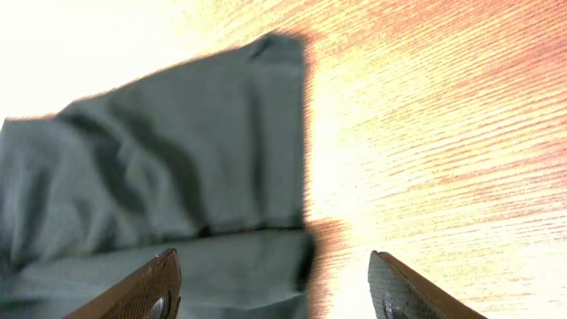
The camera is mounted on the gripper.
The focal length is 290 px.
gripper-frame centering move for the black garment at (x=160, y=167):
Left 4.3 inches, down 1.7 inches.
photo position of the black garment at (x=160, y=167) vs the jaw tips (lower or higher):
Higher.
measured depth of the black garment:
10.2 inches.
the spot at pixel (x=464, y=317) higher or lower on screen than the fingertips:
Lower.
